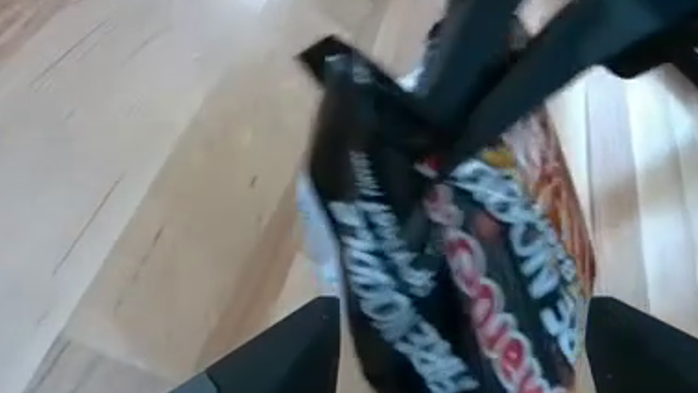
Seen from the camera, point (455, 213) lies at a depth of 0.129 m.
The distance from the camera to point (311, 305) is 0.101 m.
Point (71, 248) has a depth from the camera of 0.146 m.
